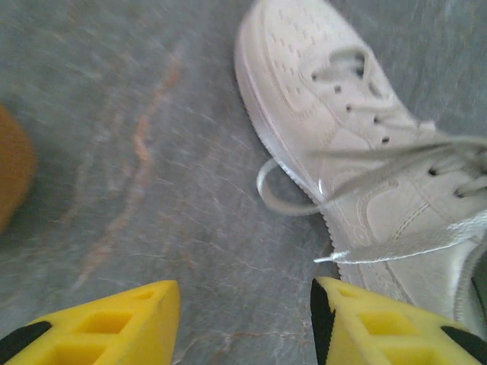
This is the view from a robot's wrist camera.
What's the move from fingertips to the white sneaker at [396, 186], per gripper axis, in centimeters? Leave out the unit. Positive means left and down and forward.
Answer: [-7.1, -1.0, 5.7]
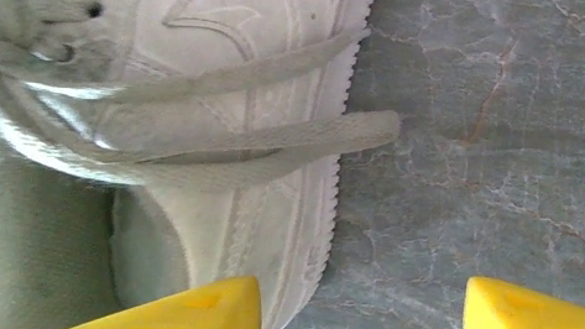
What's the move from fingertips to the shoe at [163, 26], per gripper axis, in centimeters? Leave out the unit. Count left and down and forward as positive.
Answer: [4.9, -4.1, 4.6]
